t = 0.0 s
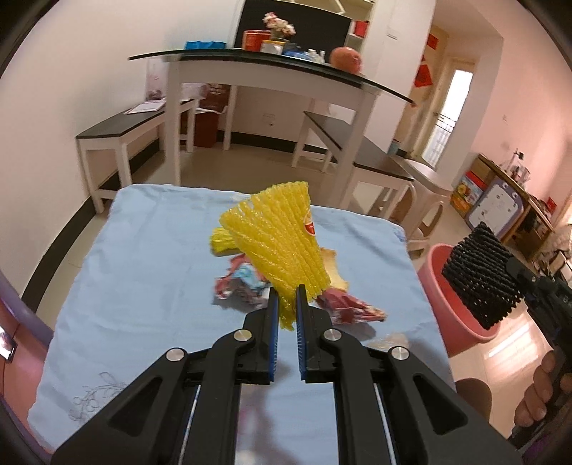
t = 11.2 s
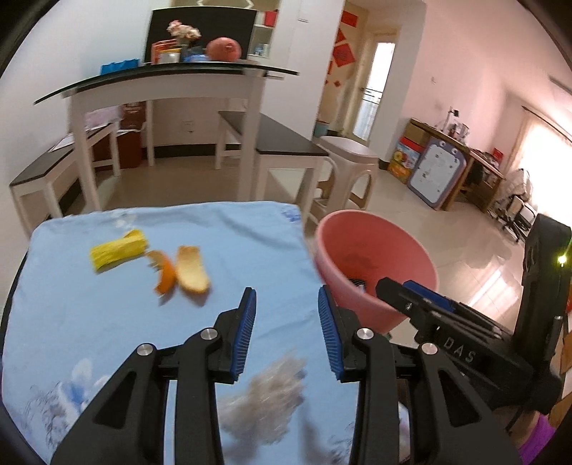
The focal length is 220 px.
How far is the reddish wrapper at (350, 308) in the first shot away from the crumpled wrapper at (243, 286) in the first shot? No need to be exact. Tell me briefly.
About 116 millimetres.
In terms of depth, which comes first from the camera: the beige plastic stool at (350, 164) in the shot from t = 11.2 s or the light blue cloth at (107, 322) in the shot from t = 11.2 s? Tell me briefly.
The light blue cloth.
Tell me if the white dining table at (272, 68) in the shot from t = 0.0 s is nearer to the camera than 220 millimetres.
Nope
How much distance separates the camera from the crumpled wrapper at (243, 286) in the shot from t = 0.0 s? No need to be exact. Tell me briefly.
218 millimetres from the camera.
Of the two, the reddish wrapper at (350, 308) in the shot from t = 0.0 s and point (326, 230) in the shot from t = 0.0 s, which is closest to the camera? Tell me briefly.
The reddish wrapper at (350, 308) in the shot from t = 0.0 s is closer.
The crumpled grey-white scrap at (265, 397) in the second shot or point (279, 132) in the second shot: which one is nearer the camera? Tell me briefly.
The crumpled grey-white scrap at (265, 397) in the second shot, by the look of it.
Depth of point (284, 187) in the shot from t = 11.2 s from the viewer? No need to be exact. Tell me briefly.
1517 millimetres.
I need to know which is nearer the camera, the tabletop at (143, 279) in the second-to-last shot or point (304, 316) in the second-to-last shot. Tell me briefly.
Should be point (304, 316) in the second-to-last shot.
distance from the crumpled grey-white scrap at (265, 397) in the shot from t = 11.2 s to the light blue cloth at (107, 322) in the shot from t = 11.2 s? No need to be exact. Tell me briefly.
Estimated: 196 millimetres.
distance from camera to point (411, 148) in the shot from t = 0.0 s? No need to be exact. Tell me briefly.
Somewhere near 2807 millimetres.
